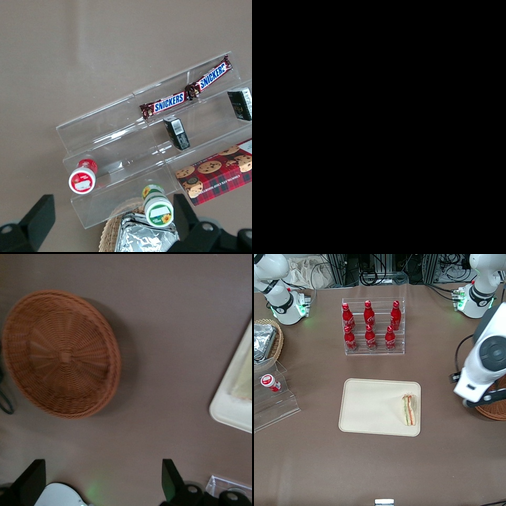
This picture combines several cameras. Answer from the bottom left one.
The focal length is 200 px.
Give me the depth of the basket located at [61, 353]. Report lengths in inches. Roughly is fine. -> 19 inches.
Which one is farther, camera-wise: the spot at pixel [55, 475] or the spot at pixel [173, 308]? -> The spot at pixel [55, 475].
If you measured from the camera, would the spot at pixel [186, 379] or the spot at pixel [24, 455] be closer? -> The spot at pixel [186, 379].
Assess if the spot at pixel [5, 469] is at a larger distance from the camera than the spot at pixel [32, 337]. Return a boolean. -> True
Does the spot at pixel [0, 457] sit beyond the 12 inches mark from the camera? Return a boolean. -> True
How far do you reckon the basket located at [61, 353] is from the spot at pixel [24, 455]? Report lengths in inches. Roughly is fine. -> 16 inches.
